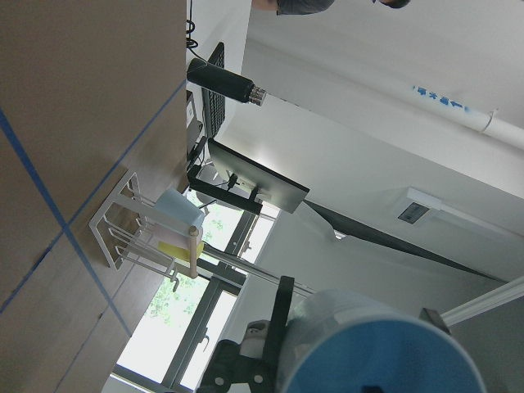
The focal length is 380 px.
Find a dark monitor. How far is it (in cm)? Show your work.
Position in the image: (266, 184)
Endpoints: (211, 159), (298, 204)
Apparent size = sqrt((298 - 211)^2 + (204 - 159)^2) = 98 px
True size: about 31.5 cm
Depth = focal length * true size / apparent size = 380 * 31.5 / 98 = 122.1 cm
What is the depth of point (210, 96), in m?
1.293
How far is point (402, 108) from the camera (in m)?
2.503
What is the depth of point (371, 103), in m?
2.490
